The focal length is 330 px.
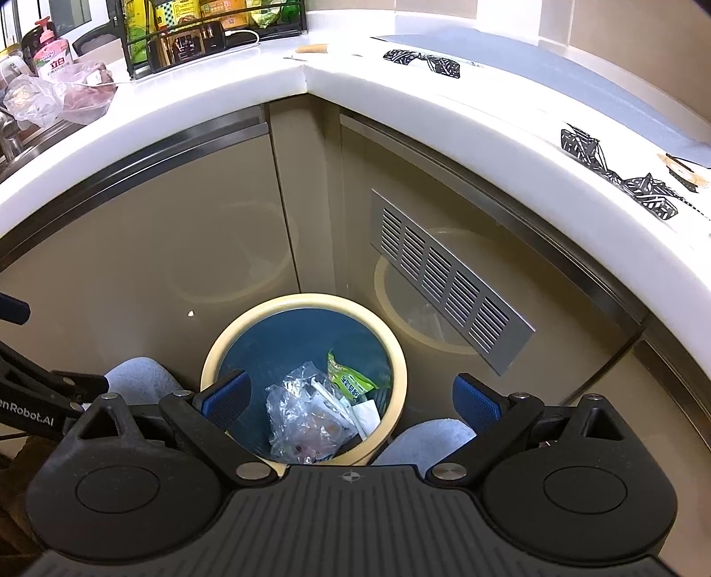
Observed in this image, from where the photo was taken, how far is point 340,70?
0.866 ft

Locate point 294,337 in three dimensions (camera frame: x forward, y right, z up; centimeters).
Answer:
(52.8, -9.3, -6.5)

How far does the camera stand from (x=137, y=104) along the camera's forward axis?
285mm

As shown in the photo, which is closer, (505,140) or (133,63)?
(505,140)

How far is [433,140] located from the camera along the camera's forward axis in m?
0.22

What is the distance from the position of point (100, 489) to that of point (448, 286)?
0.32 m

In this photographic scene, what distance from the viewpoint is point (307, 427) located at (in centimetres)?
50.0

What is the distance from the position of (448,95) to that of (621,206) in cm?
14.2

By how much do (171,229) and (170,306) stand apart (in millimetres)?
124

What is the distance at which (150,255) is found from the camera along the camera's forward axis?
1.179ft

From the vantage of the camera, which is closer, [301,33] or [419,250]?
[419,250]

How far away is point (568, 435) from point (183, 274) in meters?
0.45

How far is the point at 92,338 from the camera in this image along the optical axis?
36.4cm

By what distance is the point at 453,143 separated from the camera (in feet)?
0.67

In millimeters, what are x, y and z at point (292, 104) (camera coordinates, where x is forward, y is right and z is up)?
(343, -71, 228)

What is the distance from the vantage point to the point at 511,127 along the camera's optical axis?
6.59 inches

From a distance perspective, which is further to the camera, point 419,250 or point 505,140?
point 419,250

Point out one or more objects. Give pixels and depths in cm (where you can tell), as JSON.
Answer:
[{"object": "counter", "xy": [187, 116], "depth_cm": 27.7}, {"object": "vent", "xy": [449, 280], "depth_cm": 31.5}, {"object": "bin", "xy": [303, 355], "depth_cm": 55.7}, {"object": "crinkled clear plastic bag", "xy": [293, 413]}, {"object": "cabinet doors", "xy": [147, 266], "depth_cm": 36.5}, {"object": "glossy green wrapper", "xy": [349, 377], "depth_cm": 53.0}]
